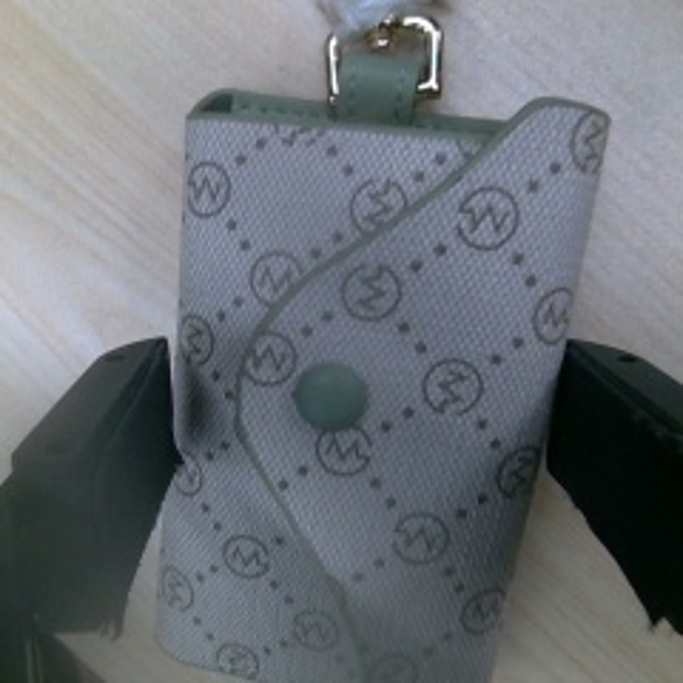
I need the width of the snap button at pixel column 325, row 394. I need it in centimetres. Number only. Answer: 1.0
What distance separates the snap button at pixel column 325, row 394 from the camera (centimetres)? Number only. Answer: 9.0
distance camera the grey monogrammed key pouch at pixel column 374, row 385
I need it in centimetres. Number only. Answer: 9.0
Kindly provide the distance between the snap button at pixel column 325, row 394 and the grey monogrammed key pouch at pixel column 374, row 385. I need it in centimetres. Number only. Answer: 0.7
